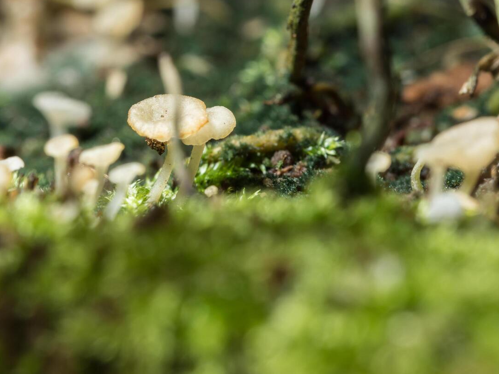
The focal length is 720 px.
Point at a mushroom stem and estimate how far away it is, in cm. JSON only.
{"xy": [162, 175], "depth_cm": 10.0}
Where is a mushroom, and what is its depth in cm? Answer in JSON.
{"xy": [164, 128], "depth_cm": 9.2}
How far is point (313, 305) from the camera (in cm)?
6.8
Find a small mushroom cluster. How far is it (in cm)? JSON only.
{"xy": [471, 153], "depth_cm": 8.0}
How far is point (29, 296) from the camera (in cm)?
7.3
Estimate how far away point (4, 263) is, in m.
0.07
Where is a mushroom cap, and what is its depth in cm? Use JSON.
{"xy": [464, 145], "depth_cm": 8.1}
